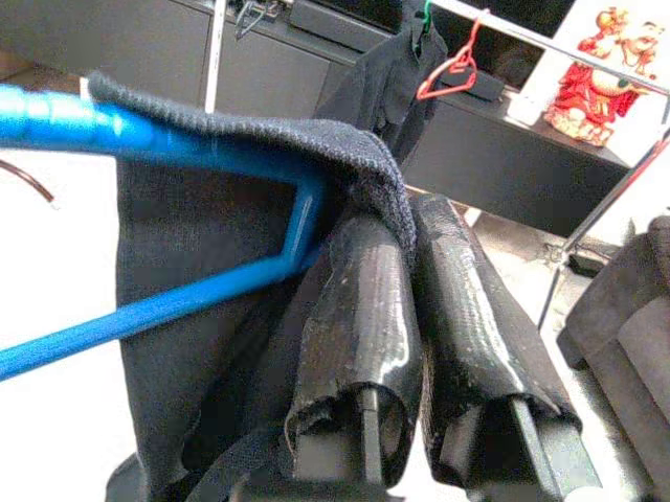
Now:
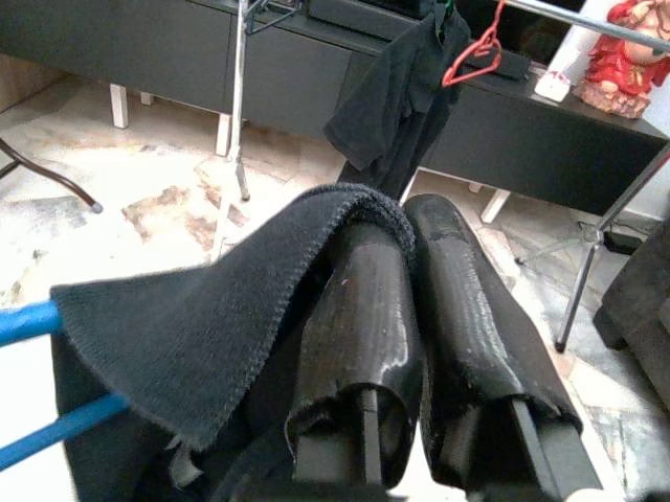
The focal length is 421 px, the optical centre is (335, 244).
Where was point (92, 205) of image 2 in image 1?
[51, 201]
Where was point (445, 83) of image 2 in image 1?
[420, 96]
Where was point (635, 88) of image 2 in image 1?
[601, 117]
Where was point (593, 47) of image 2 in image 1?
[563, 76]
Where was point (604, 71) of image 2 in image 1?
[573, 99]
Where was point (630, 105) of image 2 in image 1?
[596, 133]
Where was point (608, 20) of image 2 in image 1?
[577, 51]
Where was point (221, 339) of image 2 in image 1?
moved
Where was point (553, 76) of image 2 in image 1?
[525, 101]
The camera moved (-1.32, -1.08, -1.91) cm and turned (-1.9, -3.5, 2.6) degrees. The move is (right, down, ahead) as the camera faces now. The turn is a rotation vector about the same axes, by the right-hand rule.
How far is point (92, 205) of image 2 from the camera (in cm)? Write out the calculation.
Same point in image 1: (51, 201)
Lens distortion: small
Corrected for the turn = (51, 201) rotated by (1.9, 3.5, -2.6) degrees = (84, 201)
Disparity in x = 84 - 92 = -8 px, too small to triangulate
Depth by eye ≈ 109.8 cm
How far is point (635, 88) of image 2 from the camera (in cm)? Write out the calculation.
Same point in image 1: (601, 117)
Lens distortion: small
Corrected for the turn = (601, 117) rotated by (1.9, 3.5, -2.6) degrees = (635, 83)
Disparity in y = 83 - 88 = -5 px, too small to triangulate
Depth by eye ≈ 135.2 cm
